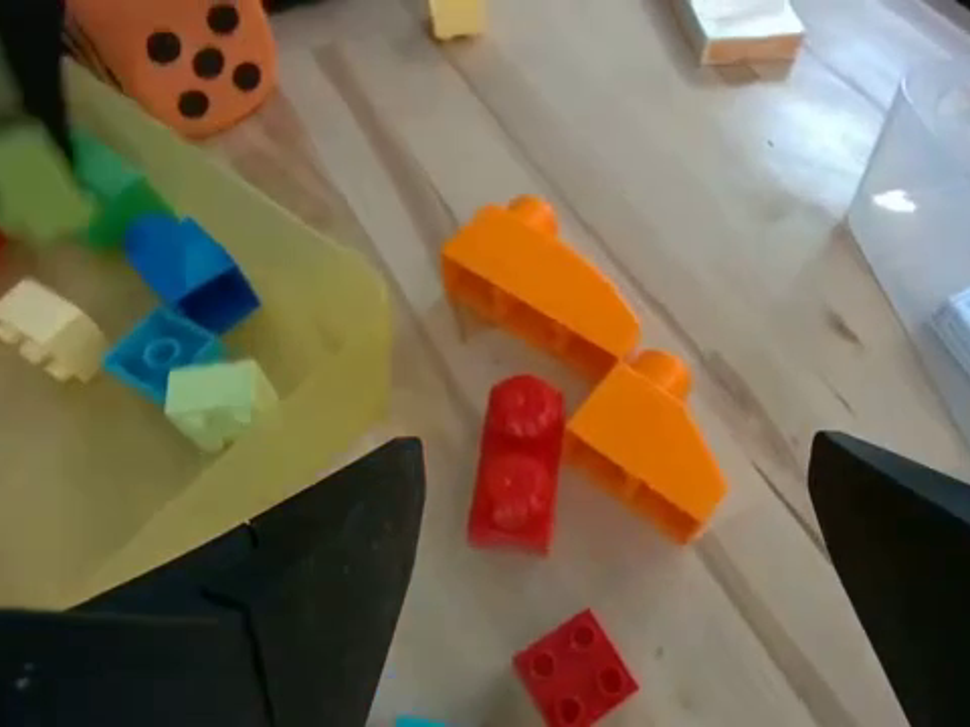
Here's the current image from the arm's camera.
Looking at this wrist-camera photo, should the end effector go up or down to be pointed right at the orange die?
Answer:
In the camera picture, the jaws need to travel toward the orange die by going up.
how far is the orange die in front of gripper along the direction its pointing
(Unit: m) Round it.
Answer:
Counting only the direction the gripper points, the orange die is ahead of the jaw tips by 0.27 m.
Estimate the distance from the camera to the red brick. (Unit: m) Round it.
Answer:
The image puts the red brick at a depth of 0.24 m.
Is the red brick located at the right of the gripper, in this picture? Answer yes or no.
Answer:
No.
